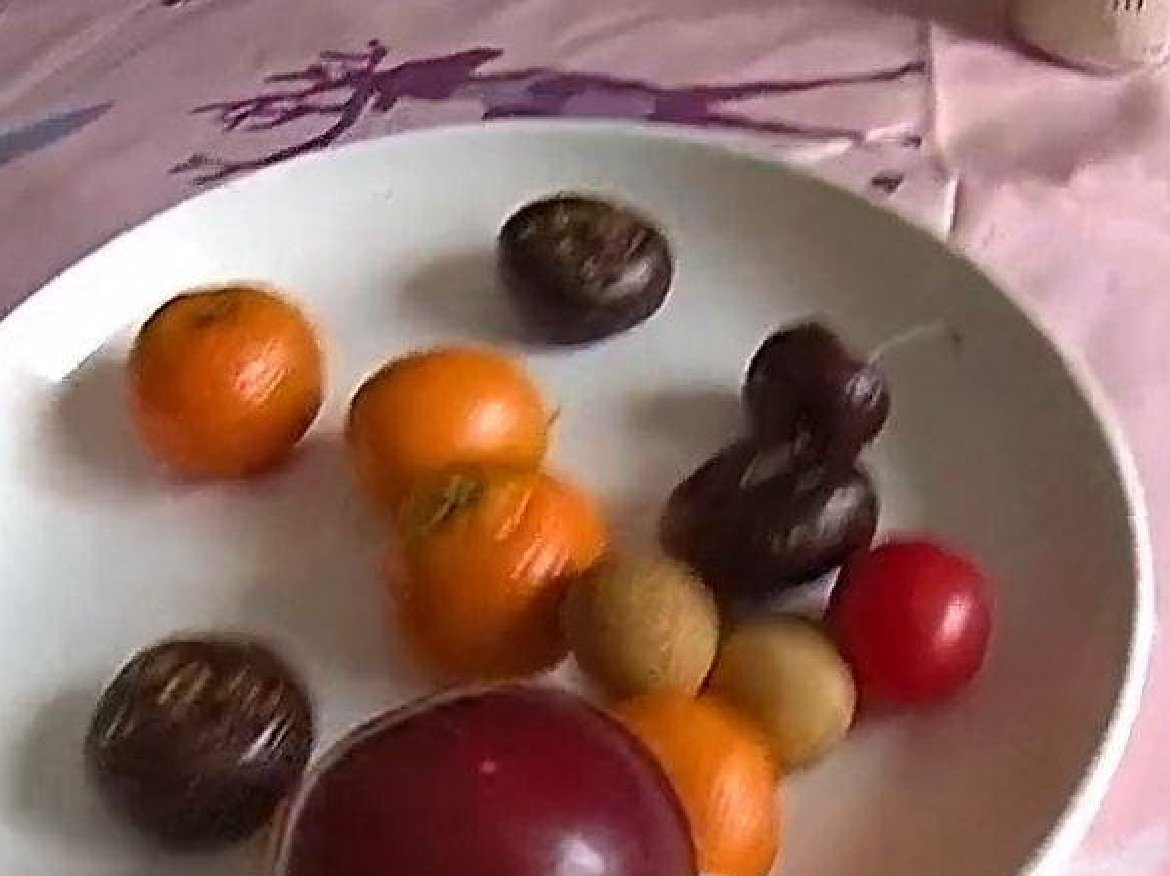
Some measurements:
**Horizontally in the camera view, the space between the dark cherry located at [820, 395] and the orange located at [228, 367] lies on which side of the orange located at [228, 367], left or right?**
right

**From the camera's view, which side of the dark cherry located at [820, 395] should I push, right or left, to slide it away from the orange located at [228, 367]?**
left

